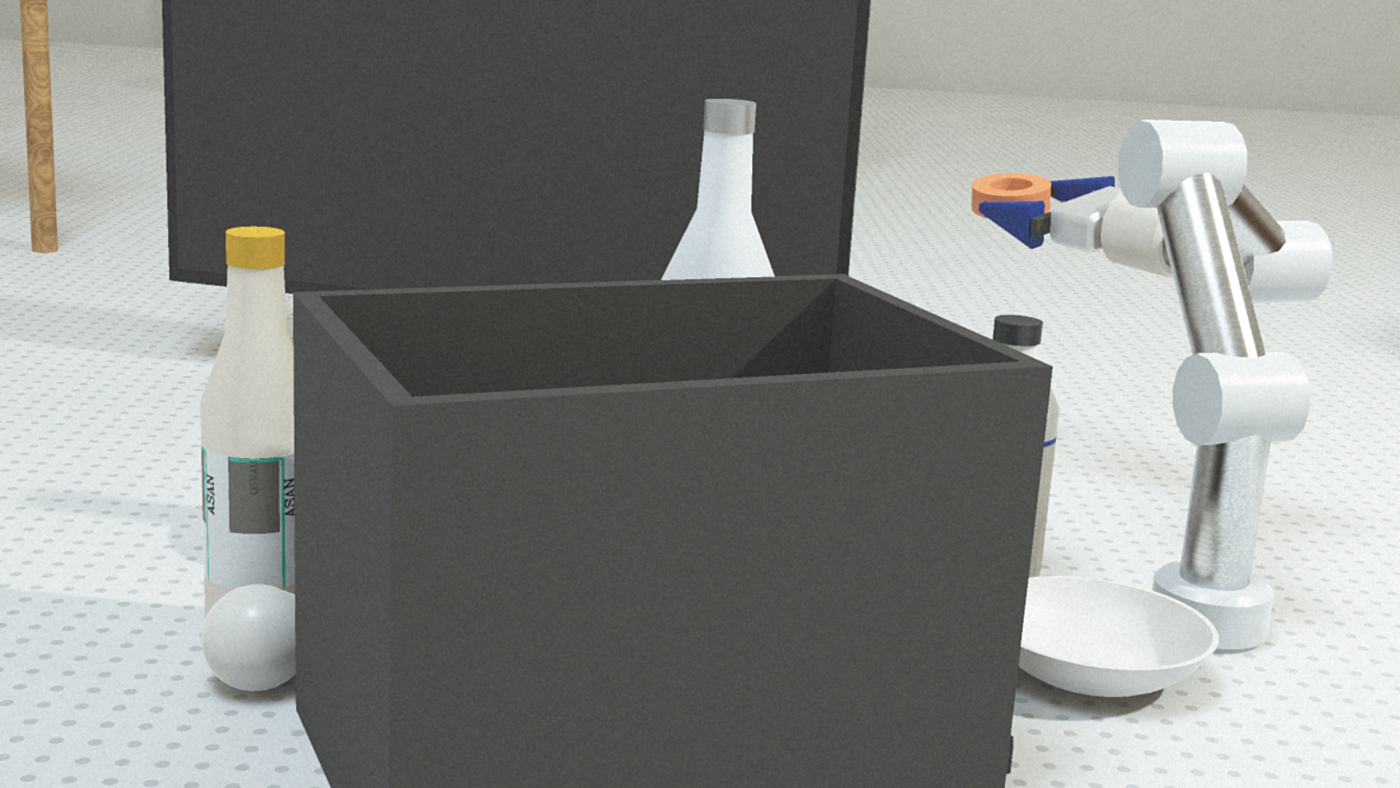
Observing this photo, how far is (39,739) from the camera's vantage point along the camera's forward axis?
84.6 cm

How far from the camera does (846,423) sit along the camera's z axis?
0.741 meters

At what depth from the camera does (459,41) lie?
1381 millimetres

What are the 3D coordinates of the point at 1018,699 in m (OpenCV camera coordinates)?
(0.175, 0.168, 0.953)

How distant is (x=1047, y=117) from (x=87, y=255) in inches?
100.62

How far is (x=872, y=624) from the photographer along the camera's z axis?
2.543ft

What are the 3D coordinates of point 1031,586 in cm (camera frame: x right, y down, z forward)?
(19.9, 11.5, 103.8)

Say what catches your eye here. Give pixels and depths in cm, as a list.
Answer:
- bulb [251,637]: 88.2 cm

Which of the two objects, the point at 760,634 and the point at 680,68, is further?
the point at 680,68

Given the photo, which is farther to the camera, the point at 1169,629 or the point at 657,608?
the point at 1169,629

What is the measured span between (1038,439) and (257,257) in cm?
41.3

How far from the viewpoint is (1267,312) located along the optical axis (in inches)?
78.59

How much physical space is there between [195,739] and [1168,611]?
0.551 metres

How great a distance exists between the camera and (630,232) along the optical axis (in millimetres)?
1390

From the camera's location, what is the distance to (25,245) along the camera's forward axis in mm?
1967

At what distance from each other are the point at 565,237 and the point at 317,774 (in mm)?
656

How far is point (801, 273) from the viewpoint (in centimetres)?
136.7

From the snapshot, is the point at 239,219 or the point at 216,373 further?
the point at 239,219
